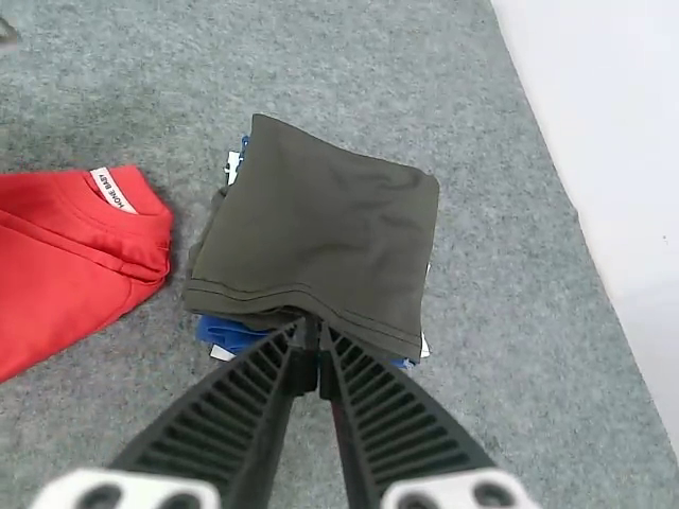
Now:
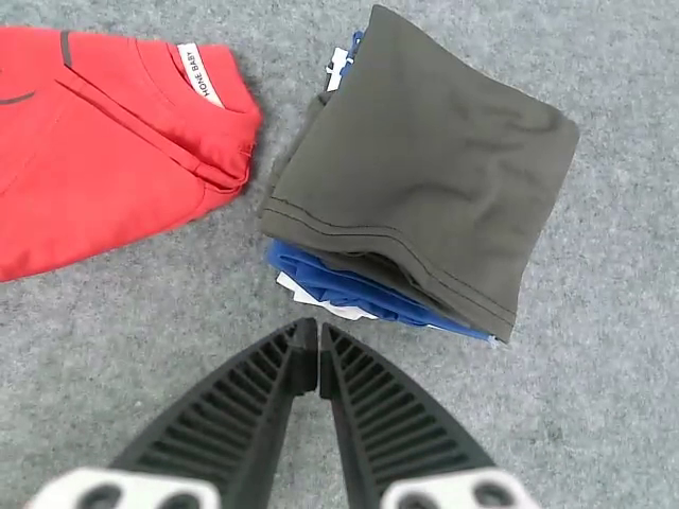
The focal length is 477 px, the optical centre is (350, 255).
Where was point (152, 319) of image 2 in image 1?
[97, 415]
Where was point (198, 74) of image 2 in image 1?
[112, 191]
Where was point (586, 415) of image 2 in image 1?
[514, 420]
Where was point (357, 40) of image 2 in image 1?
[245, 143]
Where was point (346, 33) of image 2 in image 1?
[236, 139]
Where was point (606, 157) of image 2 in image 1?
[474, 200]
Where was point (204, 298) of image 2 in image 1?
[145, 385]
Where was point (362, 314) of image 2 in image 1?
hidden
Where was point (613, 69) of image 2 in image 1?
[462, 132]
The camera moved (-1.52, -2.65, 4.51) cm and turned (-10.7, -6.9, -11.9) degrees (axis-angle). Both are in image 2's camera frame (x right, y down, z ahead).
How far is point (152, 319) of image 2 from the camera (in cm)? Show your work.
In image 1: (97, 415)
Lens distortion: small
Corrected for the turn = (97, 415) rotated by (10.7, 6.9, 11.9) degrees = (157, 271)
Disparity in y = 271 - 319 = -48 px
Pixels from centre = 271 - 255 = 16 px
Depth = (focal length * move down - pixels from centre * move ahead) / disparity = (477 * (-2.65) - 16 * 4.51) / (-48) = (-1264.05 - 72.16) / (-48) = -1336.21 / (-48) = 27.8 cm
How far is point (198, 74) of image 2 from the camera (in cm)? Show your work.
In image 1: (112, 191)
Lens distortion: small
Corrected for the turn = (112, 191) rotated by (10.7, 6.9, 11.9) degrees = (197, 60)
Disparity in y = 60 - 74 = -14 px
Pixels from centre = 60 - 255 = -195 px
Depth = (focal length * move down - pixels from centre * move ahead) / disparity = (477 * (-2.65) - (-195) * 4.51) / (-14) = (-1264.05 - (-879.45)) / (-14) = -384.6 / (-14) = 27.5 cm
